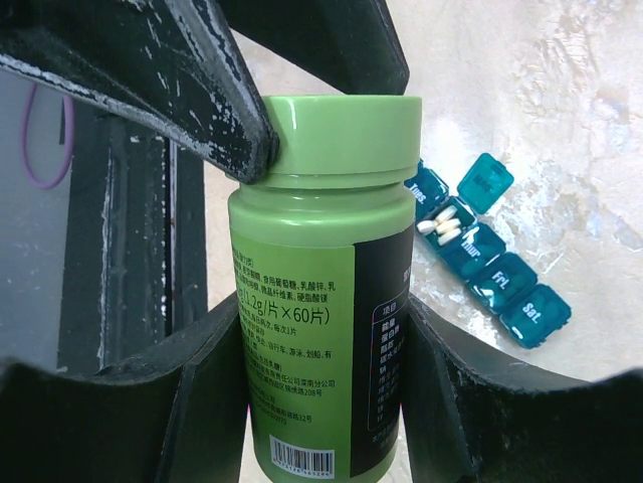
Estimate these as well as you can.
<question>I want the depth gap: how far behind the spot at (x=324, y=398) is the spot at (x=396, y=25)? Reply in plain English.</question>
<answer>Roughly 26.1 cm farther from the camera.</answer>
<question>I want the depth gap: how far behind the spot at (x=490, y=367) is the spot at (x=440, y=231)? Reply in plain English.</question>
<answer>Roughly 22.3 cm farther from the camera.</answer>
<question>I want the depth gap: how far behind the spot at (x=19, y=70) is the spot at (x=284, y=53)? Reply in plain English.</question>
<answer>Roughly 4.2 cm farther from the camera.</answer>
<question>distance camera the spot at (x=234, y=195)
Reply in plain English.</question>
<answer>9.7 cm, roughly.</answer>
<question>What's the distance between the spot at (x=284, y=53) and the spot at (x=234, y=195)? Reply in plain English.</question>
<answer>Around 5.7 cm.</answer>
